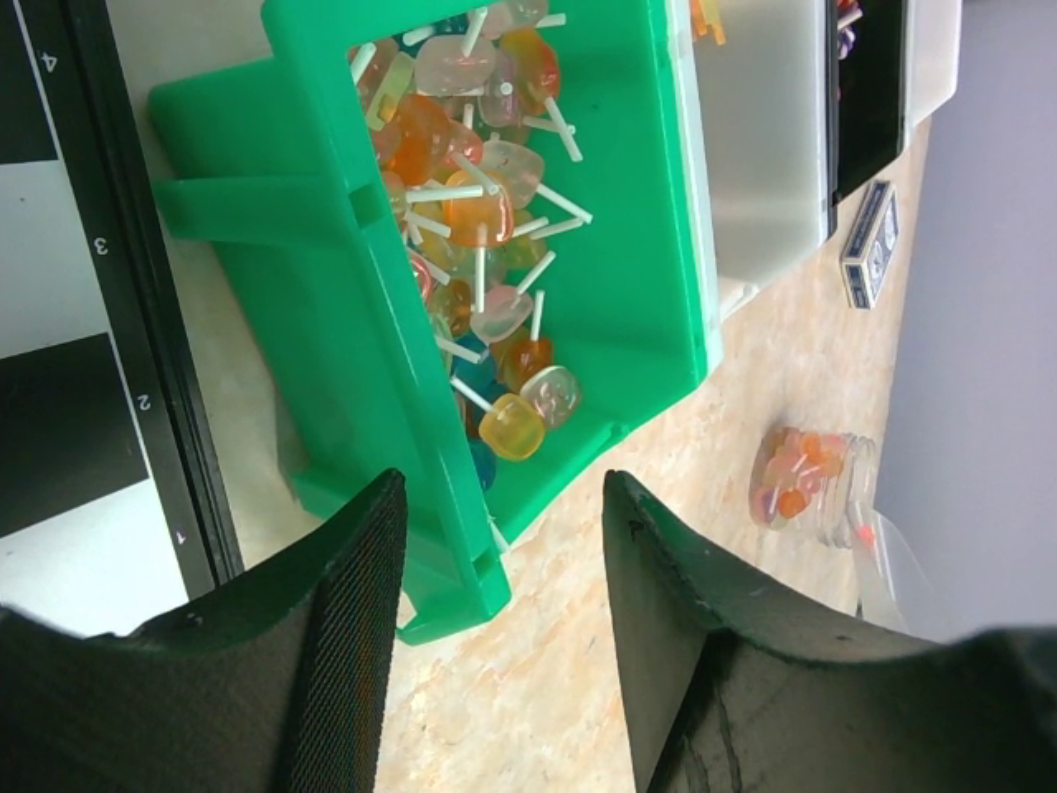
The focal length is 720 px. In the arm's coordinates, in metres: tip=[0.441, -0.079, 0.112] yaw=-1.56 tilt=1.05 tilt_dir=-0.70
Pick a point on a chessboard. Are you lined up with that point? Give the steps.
Chessboard: pixel (10, 483)
Spot straight below the gripper: (453, 475)
Gap right in the picture ≈ -0.070 m
Gap up in the picture ≈ 0.002 m
Picture right, in the arm's axes = (cos(yaw), sin(yaw)) = (cos(-1.56), sin(-1.56)) = (0.011, -1.000)
Picture up, in the arm's axes = (-sin(yaw), cos(yaw)) = (1.000, 0.011)
Move = gap right × picture right + gap up × picture up = -0.070 × (0.011, -1.000) + 0.002 × (1.000, 0.011) = (0.001, 0.070) m
New position = tip + move = (0.441, -0.079) + (0.001, 0.070) = (0.442, -0.009) m
Length of the move = √(0.001² + 0.070²) = 0.070 m
Lined up (within 0.02 m)? 0.070 ≥ 0.02, so no
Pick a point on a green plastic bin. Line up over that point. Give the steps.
Green plastic bin: pixel (276, 197)
Spot straight below the gripper: (453, 475)
Gap right in the picture ≈ -0.031 m
Gap up in the picture ≈ 0.058 m
Picture right, in the arm's axes = (cos(yaw), sin(yaw)) = (cos(-1.56), sin(-1.56)) = (0.011, -1.000)
Picture up, in the arm's axes = (-sin(yaw), cos(yaw)) = (1.000, 0.011)
Move = gap right × picture right + gap up × picture up = -0.031 × (0.011, -1.000) + 0.058 × (1.000, 0.011) = (0.058, 0.032) m
New position = tip + move = (0.441, -0.079) + (0.058, 0.032) = (0.499, -0.047) m
Length of the move = √(0.058² + 0.032²) = 0.066 m
Lined up before the move (within 0.02 m)? 0.066 ≥ 0.02, so no
